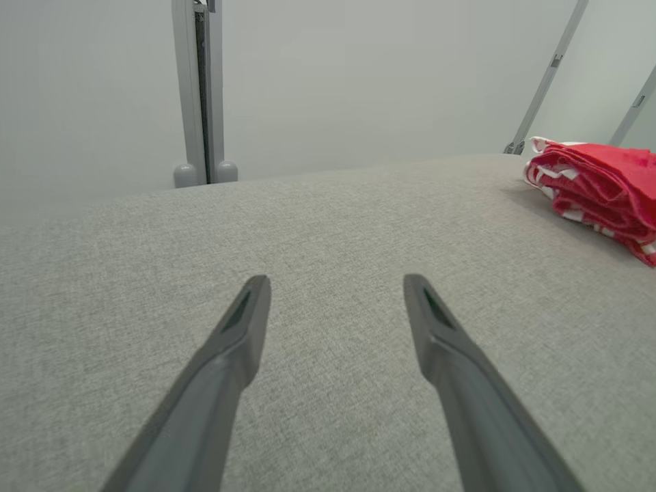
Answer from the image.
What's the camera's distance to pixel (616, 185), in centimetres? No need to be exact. 27 centimetres
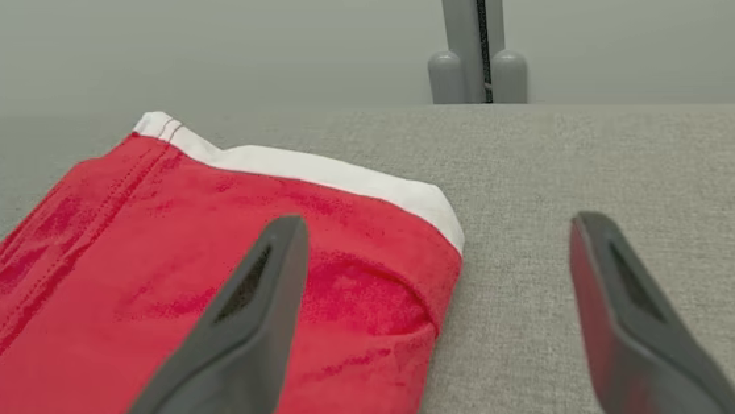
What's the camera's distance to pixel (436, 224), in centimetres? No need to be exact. 26 centimetres
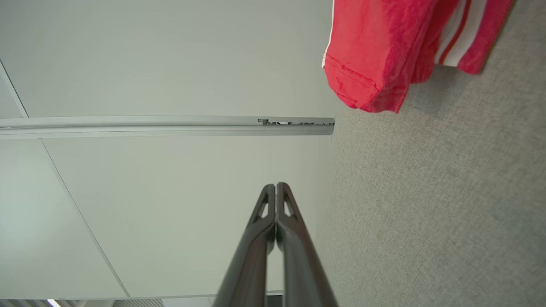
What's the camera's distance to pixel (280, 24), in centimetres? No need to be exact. 59 centimetres
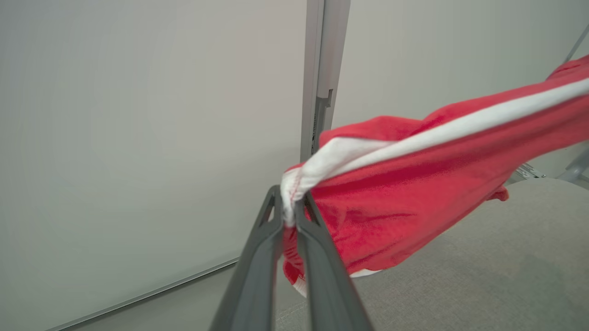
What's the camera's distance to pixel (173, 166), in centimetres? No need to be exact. 37 centimetres
